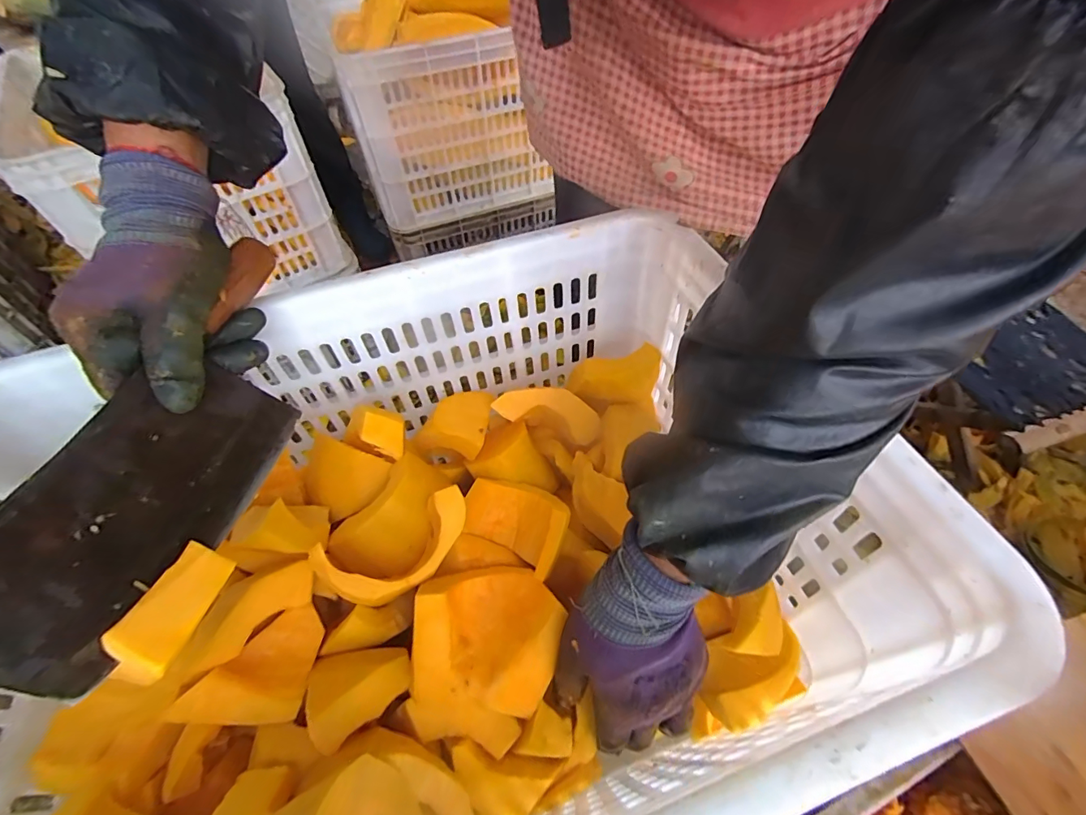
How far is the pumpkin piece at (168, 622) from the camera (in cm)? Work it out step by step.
Edge pixels: (207, 548), (113, 677)
True size ≈ 7.8 cm
Apparent size = √((207 - 113)² + (677 - 548)²) = 160 px
Focal length ≈ 460 px
Distance = focal length × true size / apparent size = 460 × 7.8 / 160 = 22.4 cm
